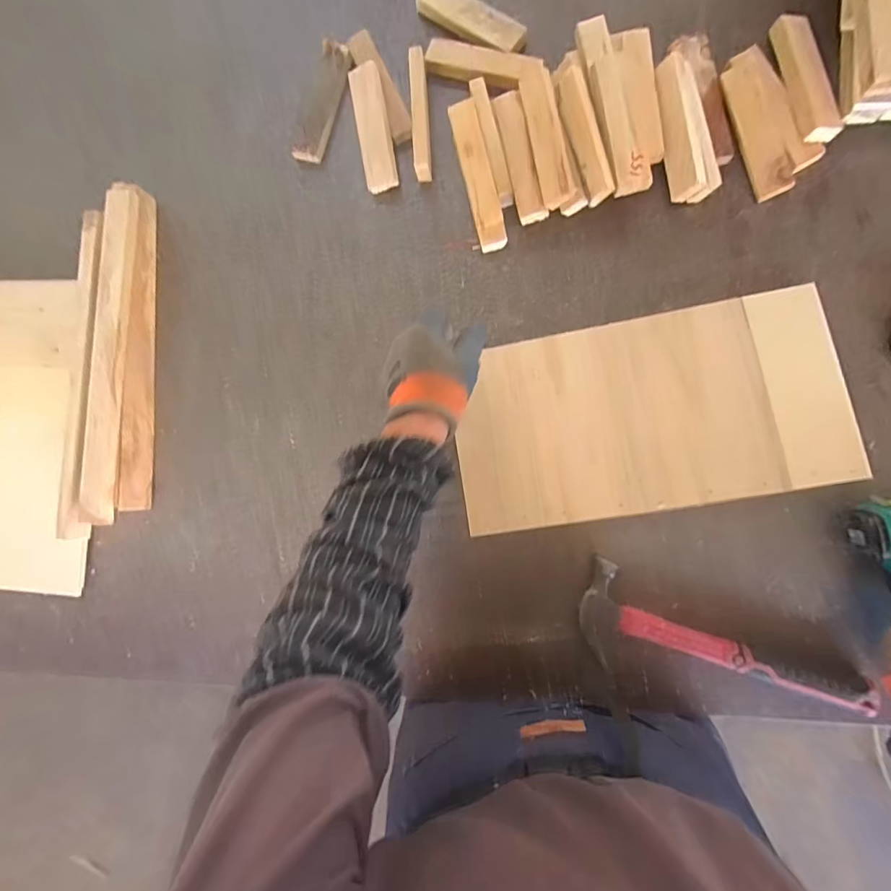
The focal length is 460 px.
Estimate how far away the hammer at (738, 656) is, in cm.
53.0
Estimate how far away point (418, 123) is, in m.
0.586
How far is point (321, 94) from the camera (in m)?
0.614
